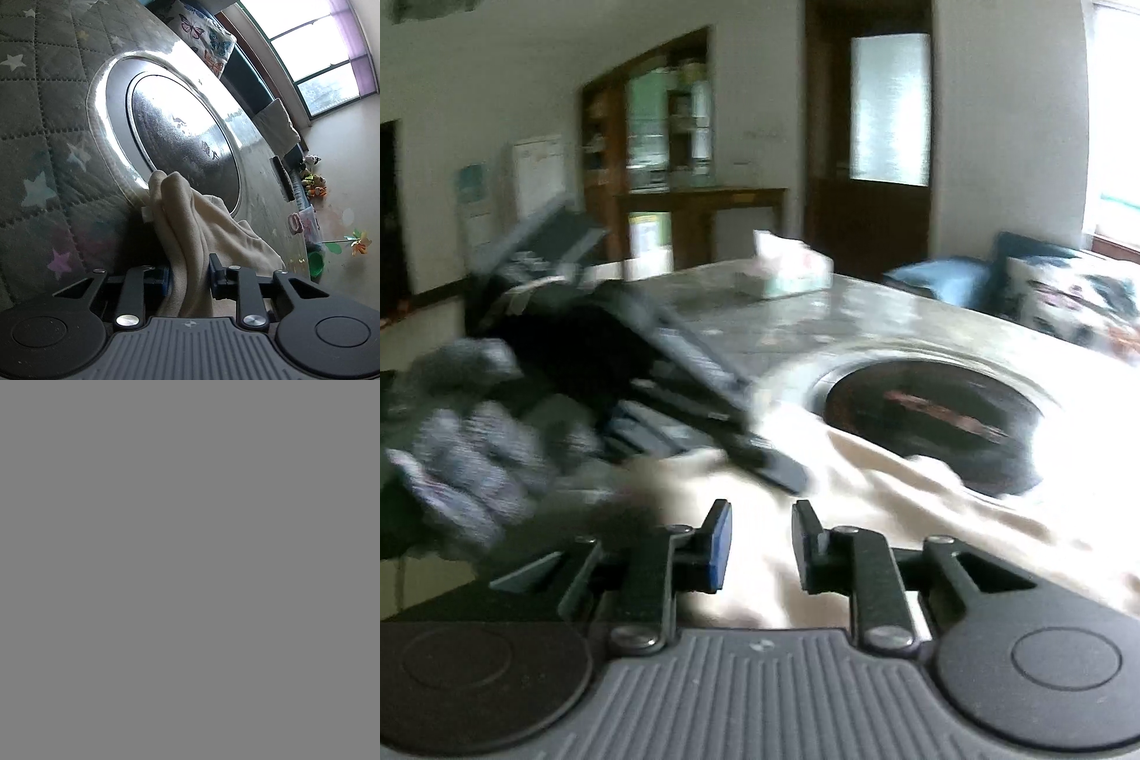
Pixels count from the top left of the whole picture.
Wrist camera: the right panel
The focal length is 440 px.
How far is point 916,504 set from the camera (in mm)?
221

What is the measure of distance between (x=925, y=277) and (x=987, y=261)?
62.6cm

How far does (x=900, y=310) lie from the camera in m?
0.62

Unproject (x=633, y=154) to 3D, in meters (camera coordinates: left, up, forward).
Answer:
(1.364, 2.443, 4.108)

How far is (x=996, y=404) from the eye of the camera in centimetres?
37.4

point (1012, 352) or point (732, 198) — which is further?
point (732, 198)

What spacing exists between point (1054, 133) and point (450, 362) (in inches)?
85.42

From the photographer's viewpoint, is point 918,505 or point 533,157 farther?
point 533,157

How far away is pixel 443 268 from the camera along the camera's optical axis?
3485mm

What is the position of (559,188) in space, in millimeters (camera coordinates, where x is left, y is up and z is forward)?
(2013, 1957, 3764)

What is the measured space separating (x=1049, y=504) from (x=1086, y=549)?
0.05 meters

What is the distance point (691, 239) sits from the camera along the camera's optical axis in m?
3.25

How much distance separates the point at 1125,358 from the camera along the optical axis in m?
1.09

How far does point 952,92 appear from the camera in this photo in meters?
1.60

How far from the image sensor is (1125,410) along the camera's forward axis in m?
0.36

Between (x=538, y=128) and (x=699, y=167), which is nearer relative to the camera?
(x=699, y=167)

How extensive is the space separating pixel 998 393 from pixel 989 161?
5.991 ft
